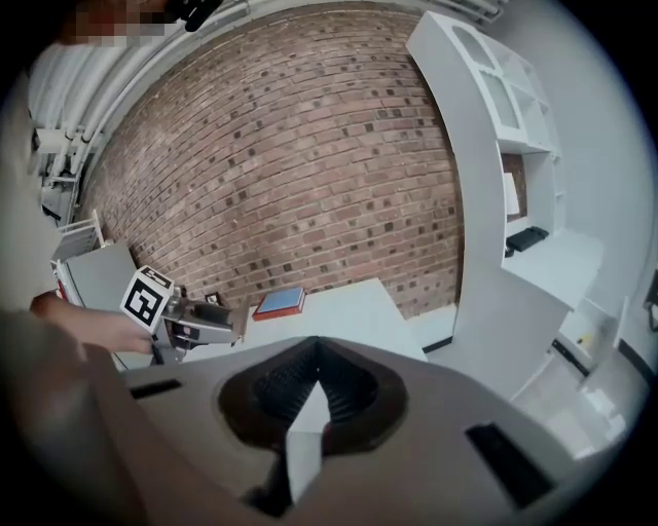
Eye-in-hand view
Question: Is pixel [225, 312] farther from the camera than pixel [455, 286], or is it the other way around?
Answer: pixel [455, 286]

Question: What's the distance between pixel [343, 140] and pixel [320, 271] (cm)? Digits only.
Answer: 62.6

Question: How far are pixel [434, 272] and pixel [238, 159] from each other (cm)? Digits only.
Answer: 118.2

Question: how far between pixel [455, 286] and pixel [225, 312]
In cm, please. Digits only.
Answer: 117.7

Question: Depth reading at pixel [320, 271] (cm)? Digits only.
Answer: 78.7

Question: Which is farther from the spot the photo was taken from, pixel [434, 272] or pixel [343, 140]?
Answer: pixel [434, 272]

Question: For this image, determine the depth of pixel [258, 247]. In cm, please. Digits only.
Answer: 74.5

